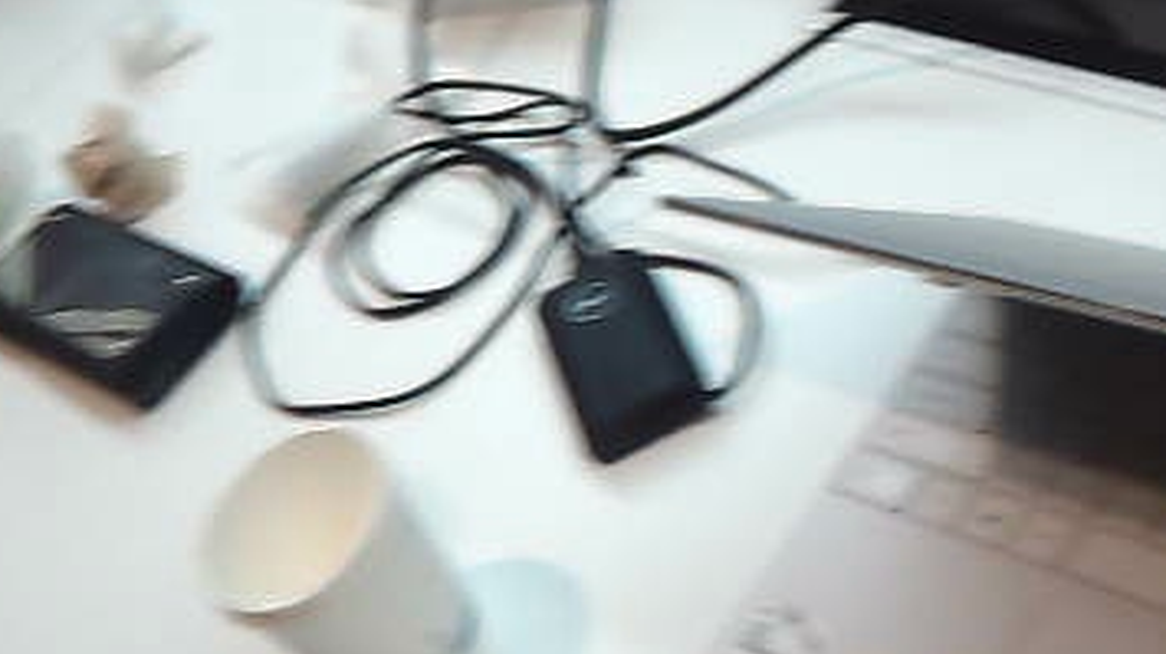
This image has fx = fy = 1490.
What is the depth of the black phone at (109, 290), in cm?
80.5
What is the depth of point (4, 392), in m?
0.79
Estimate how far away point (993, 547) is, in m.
0.48
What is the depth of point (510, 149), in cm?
73.4
